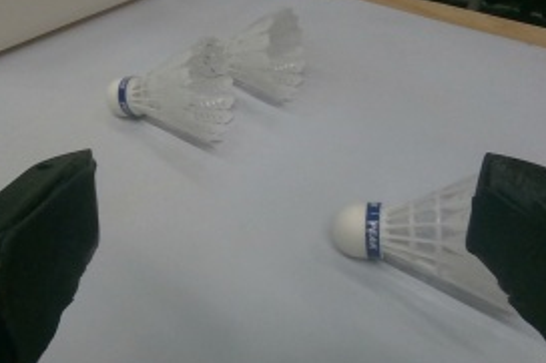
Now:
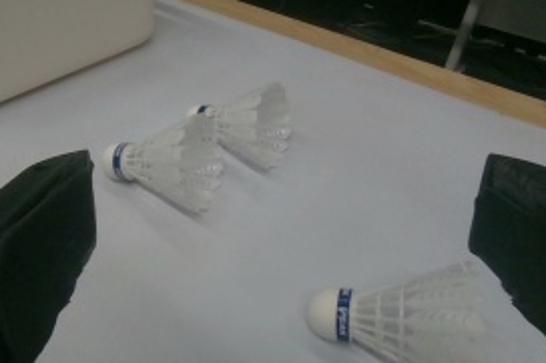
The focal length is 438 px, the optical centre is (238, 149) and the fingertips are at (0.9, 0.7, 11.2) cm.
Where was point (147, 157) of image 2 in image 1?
[154, 89]
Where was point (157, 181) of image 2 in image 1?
[166, 114]
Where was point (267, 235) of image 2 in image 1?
[285, 163]
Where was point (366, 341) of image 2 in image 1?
[398, 253]
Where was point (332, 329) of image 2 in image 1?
[361, 244]
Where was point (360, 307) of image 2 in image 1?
[391, 218]
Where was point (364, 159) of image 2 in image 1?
[384, 89]
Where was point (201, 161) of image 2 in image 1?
[211, 94]
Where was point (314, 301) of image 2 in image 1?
[339, 219]
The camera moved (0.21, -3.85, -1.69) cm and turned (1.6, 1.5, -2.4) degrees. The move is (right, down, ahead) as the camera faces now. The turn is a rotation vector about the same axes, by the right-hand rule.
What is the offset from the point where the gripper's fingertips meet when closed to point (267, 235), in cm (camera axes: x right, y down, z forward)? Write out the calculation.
In image 1: (285, 163)
Lens distortion: small
Corrected for the turn = (285, 163) rotated by (-1.6, -1.5, 2.4) degrees = (273, 177)
Shift in y = 177 - 235 = -58 px
Pixels from centre = 177 - 149 = 28 px
Depth = (focal length * move down - pixels from centre * move ahead) / shift = (438 * (-3.85) - 28 * (-1.69)) / (-58) = (-1686.3 - (-47.32)) / (-58) = -1638.98 / (-58) = 28.3 cm
Right of the camera = (x - centre x) * depth / focal length = (267 - 238) * 28.3 / 438 = 1.9 cm
Down from the camera = (y - centre y) * depth / focal length = (235 - 149) * 28.3 / 438 = 5.6 cm
From the fingertips = (right, down, depth) - fingertips = (1.9, 5.6, 28.3) - (0.9, 0.7, 11.2) = (1.0, 4.9, 17.1) cm
Between the fingers? no
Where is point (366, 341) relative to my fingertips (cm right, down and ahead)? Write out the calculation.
In image 1: (398, 253)
Lens distortion: small
Corrected for the turn = (398, 253) rotated by (-1.6, -1.5, 2.4) degrees = (382, 271)
Shift in y = 271 - 341 = -70 px
Pixels from centre = 271 - 149 = 122 px
Depth = (focal length * move down - pixels from centre * move ahead) / shift = (438 * (-3.85) - 122 * (-1.69)) / (-70) = (-1686.3 - (-206.18)) / (-70) = -1480.12 / (-70) = 21.1 cm
Right of the camera = (x - centre x) * depth / focal length = (366 - 238) * 21.1 / 438 = 6.2 cm
Down from the camera = (y - centre y) * depth / focal length = (341 - 149) * 21.1 / 438 = 9.2 cm
From the fingertips = (right, down, depth) - fingertips = (6.2, 9.2, 21.1) - (0.9, 0.7, 11.2) = (5.3, 8.5, 9.9) cm
Between the fingers? no
